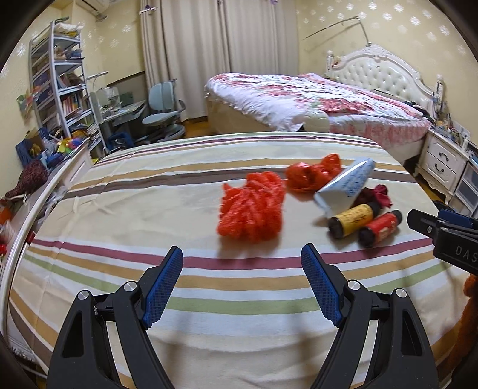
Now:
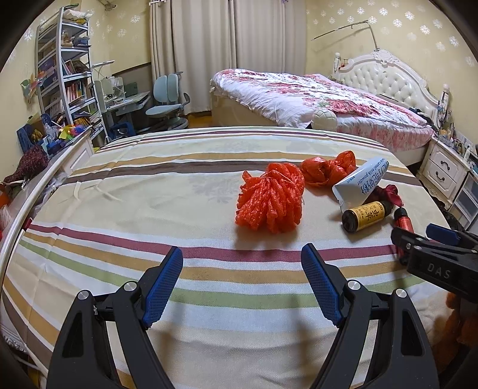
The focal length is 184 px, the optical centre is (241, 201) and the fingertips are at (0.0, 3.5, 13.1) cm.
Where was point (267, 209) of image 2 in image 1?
[246, 219]
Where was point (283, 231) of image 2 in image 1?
[266, 239]
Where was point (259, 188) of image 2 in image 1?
[239, 199]
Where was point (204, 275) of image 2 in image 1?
[190, 283]
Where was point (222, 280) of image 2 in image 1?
[206, 287]
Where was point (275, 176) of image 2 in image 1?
[254, 186]
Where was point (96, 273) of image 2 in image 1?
[95, 283]
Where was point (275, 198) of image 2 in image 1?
[253, 208]
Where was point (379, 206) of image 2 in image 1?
[366, 209]
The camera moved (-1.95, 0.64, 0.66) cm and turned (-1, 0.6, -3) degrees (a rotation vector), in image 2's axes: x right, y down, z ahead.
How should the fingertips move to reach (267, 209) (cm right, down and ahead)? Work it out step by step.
Same point in image 1: (246, 219)
Lens distortion: small
With the camera's turn undone = (246, 219) rotated by (1, -0.6, 3) degrees = (243, 216)
Disparity in x = 243 - 267 = -24 px
Pixels from centre = 243 - 241 = 2 px
Depth = (focal length * move right - pixels from centre * move ahead) / disparity = (184 * (-1.95) - 2 * 0.66) / (-24) = (-358.8 - 1.32) / (-24) = -360.12 / (-24) = 15.0 cm
Right of the camera = (x - centre x) * depth / focal length = (267 - 241) * 15.0 / 184 = 2.1 cm
Down from the camera = (y - centre y) * depth / focal length = (209 - 201) * 15.0 / 184 = 0.7 cm
From the fingertips = (right, down, depth) - fingertips = (2.1, 0.7, 15.0) - (0.0, 3.5, 13.1) = (2.1, -2.8, 1.9) cm
Between the fingers? no
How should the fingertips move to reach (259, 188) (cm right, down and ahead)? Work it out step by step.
Same point in image 1: (239, 199)
Lens distortion: small
With the camera's turn undone = (239, 199) rotated by (1, -0.6, 3) degrees = (237, 196)
Disparity in x = 237 - 259 = -22 px
Pixels from centre = 237 - 241 = -4 px
Depth = (focal length * move right - pixels from centre * move ahead) / disparity = (184 * (-1.95) - (-4) * 0.66) / (-22) = (-358.8 - (-2.64)) / (-22) = -356.16 / (-22) = 16.2 cm
Right of the camera = (x - centre x) * depth / focal length = (259 - 241) * 16.2 / 184 = 1.6 cm
Down from the camera = (y - centre y) * depth / focal length = (188 - 201) * 16.2 / 184 = -1.1 cm
From the fingertips = (right, down, depth) - fingertips = (1.6, -1.1, 16.2) - (0.0, 3.5, 13.1) = (1.6, -4.6, 3.1) cm
Between the fingers? no
